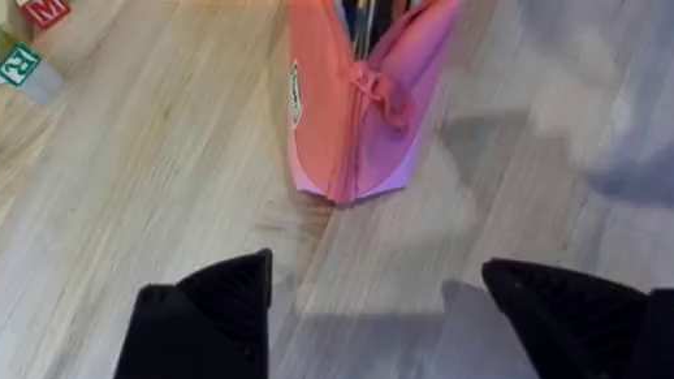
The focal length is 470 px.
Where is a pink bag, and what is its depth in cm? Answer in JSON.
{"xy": [361, 99], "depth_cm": 24.3}
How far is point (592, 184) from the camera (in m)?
0.297
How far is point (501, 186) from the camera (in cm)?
30.5
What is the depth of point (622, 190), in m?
0.293
